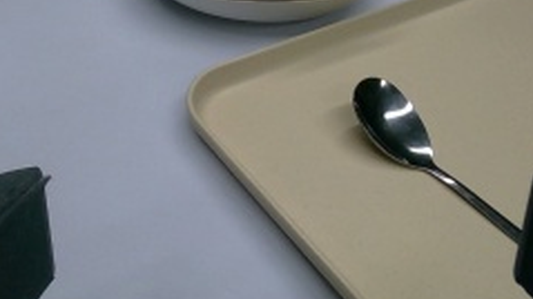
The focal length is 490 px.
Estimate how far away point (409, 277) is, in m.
0.191
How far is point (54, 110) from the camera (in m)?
0.255
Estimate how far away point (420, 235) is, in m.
0.205
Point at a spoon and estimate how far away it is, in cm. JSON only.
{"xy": [386, 112], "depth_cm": 23.7}
